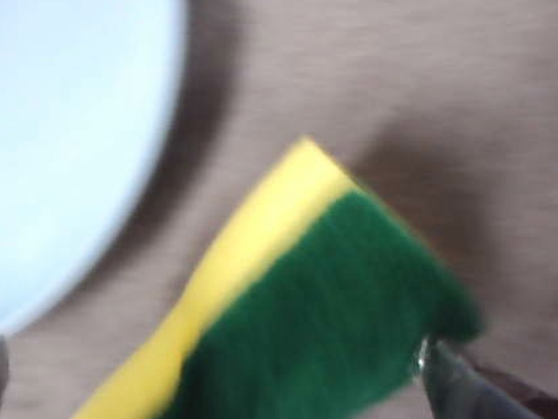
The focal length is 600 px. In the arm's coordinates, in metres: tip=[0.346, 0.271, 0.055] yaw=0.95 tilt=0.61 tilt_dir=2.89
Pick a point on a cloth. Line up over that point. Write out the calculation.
Cloth: at (275, 371)
Where the gripper would land: (218, 350)
Error right in the image ≈ 0.012 m
Error up in the image ≈ -0.005 m
Image right, in the arm's axes = (cos(yaw), sin(yaw)) = (cos(0.95), sin(0.95)) = (0.582, 0.813)
Image up, in the arm's axes = (-sin(yaw), cos(yaw)) = (-0.813, 0.582)
Move = error right × image right + error up × image up = 0.012 × (0.582, 0.813) + (-0.005) × (-0.813, 0.582) = (0.011, 0.007) m
Target = tip + move = (0.346, 0.271) + (0.011, 0.007) = (0.357, 0.278) m
Distance to move = √(0.011² + 0.007²) = 0.013 m
Lined up to begin with (within 0.02 m)? 0.013 < 0.02, so yes
